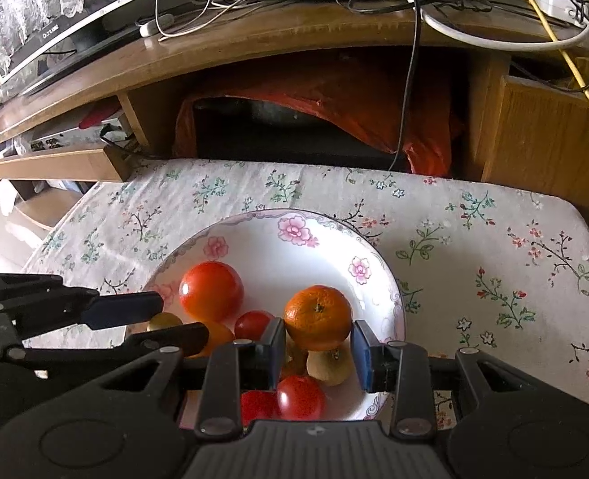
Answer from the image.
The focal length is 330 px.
(1) Relative to the camera, is point [341, 151] farther off than point [542, 74]?
Solution: yes
(2) Tell me the distance from the viewpoint to point [252, 177]. Tell me briefly.
Solution: 34.1 centimetres.
(3) I want to know how far point [451, 253] is from the camera. Tell me briefly.
Solution: About 22.6 centimetres.
(4) Compute the depth of point [185, 434] in camera coordinates. Tell me briefly.
Solution: 5.2 centimetres, roughly.
